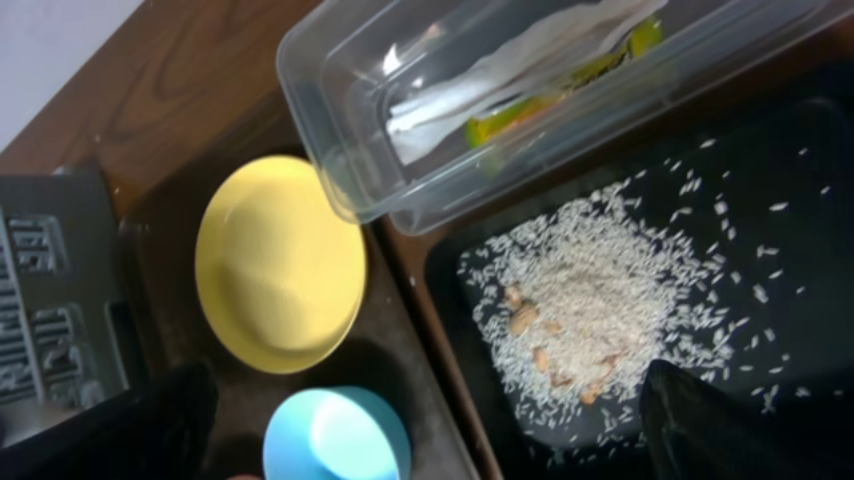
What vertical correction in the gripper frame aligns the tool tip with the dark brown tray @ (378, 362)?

0.165 metres down

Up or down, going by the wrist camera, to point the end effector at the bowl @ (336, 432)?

down

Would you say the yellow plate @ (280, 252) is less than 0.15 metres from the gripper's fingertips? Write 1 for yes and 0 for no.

0

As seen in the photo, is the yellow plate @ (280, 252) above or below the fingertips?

above

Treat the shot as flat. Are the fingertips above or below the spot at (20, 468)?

above

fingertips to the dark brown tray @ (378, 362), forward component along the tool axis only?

0.205 metres

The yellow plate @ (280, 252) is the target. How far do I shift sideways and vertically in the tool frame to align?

0.129 metres left / 0.101 metres down

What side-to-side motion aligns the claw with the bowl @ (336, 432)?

0.074 metres left

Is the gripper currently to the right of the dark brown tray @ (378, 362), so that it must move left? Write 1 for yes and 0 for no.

1

